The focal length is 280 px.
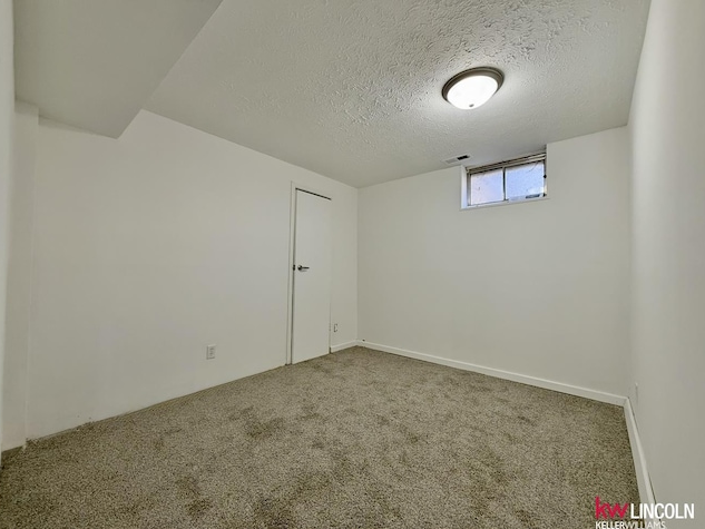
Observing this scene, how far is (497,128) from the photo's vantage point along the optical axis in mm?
2501

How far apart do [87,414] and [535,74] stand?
3757 millimetres

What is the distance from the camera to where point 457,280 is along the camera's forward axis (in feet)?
11.0

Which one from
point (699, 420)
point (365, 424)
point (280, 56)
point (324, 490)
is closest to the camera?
point (699, 420)

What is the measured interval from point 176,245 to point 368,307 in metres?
2.60

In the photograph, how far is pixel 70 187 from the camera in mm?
1945

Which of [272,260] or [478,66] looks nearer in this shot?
[478,66]

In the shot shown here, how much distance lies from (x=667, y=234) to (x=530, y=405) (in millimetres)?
1784

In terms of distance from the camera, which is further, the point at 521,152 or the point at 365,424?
the point at 521,152

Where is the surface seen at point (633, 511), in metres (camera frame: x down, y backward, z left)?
(1.13, -1.31, -1.29)

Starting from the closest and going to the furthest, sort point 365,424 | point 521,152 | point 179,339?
1. point 365,424
2. point 179,339
3. point 521,152

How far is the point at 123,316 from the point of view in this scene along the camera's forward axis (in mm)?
2137

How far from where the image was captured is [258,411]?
219 cm

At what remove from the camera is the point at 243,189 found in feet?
9.58

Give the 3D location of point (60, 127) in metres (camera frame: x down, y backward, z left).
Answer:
(-0.93, -1.91, 1.98)

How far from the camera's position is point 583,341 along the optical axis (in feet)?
8.45

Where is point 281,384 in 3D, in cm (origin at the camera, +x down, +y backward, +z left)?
(115, -272, 69)

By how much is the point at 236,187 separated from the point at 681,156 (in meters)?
2.99

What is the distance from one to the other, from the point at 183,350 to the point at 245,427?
3.14 feet

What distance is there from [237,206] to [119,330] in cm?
144

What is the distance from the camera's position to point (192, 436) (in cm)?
185

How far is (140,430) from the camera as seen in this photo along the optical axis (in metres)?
1.90
